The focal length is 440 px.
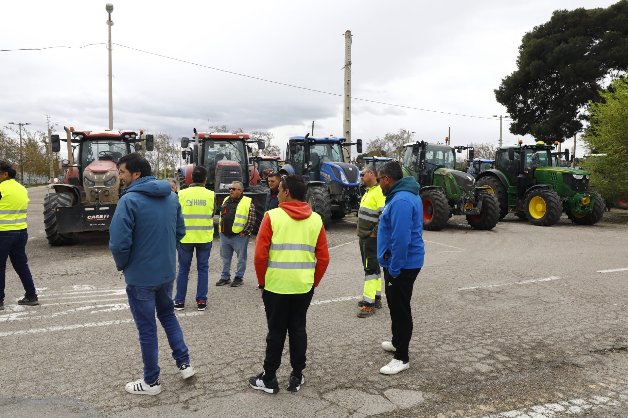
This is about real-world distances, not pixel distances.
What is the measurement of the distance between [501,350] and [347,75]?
58.3 ft

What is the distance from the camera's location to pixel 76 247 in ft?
32.8

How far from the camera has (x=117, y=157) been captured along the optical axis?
11227 millimetres

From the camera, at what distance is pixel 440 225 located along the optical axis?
1271 cm

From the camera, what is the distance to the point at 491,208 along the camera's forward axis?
13109 mm

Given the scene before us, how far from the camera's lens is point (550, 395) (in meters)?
3.26

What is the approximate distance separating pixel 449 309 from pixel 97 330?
4028mm

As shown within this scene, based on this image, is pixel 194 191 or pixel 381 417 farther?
pixel 194 191

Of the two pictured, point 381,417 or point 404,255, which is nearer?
point 381,417

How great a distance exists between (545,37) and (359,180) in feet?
77.4

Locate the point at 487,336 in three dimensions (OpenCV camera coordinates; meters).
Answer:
(1.78, 1.31, 4.49)

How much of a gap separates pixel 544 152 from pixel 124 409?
15780mm

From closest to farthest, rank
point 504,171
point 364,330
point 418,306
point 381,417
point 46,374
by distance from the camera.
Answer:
point 381,417 → point 46,374 → point 364,330 → point 418,306 → point 504,171

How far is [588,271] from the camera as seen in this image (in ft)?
24.2

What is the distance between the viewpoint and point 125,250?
3148 mm

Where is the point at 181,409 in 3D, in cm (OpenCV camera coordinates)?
(-93, 140, 304)

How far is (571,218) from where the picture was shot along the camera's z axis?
15078 mm

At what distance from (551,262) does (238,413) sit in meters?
7.29

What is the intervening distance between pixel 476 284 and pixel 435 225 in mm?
6284

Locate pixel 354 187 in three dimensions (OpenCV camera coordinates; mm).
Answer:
(1179, -620, 12648)

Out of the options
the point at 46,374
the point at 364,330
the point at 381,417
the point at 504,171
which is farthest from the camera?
the point at 504,171

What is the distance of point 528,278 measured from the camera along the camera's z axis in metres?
7.00

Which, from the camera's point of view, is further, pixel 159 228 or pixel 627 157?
pixel 627 157
